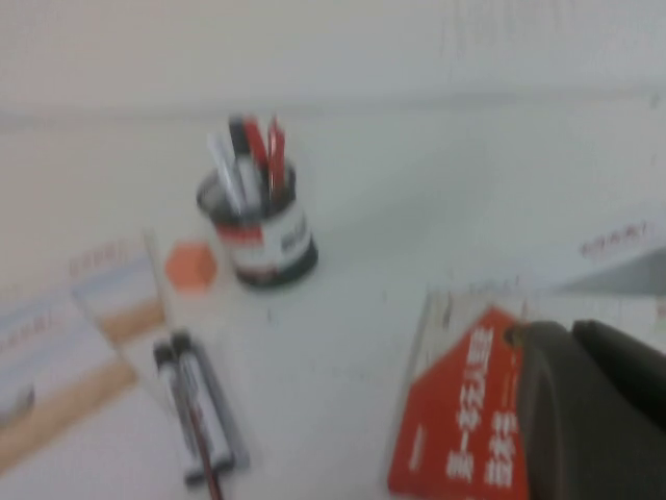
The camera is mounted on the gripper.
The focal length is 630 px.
The surface at (430, 246) lies at roughly 22.1 inches from the camera.
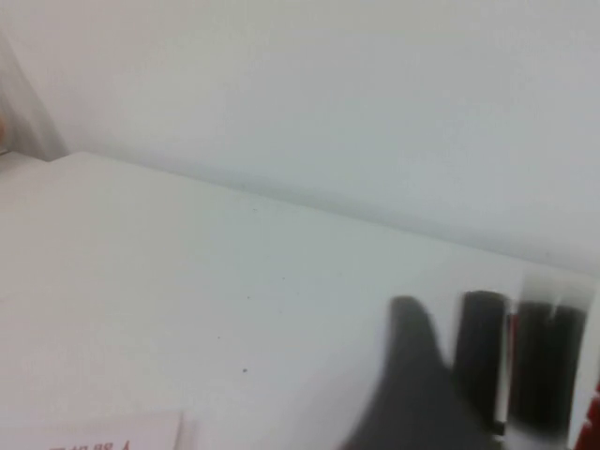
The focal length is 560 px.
The surface at (523, 167) lies at roughly 17.5 inches from the camera.
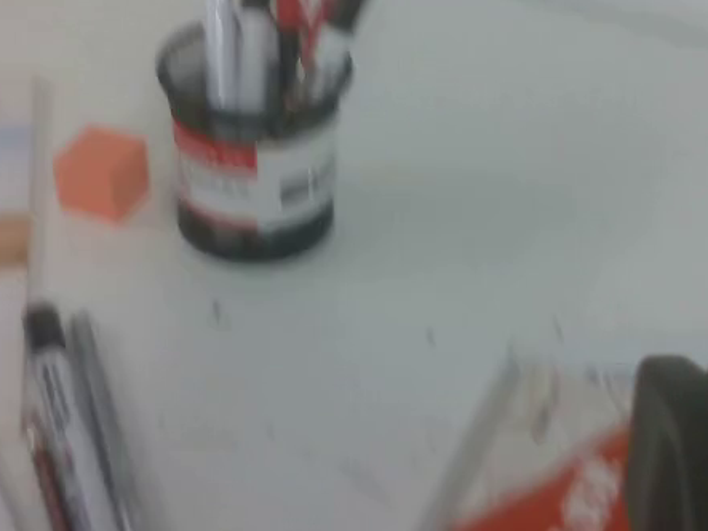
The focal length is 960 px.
The surface at (149, 26) lies at roughly 26.2 inches from the camera.
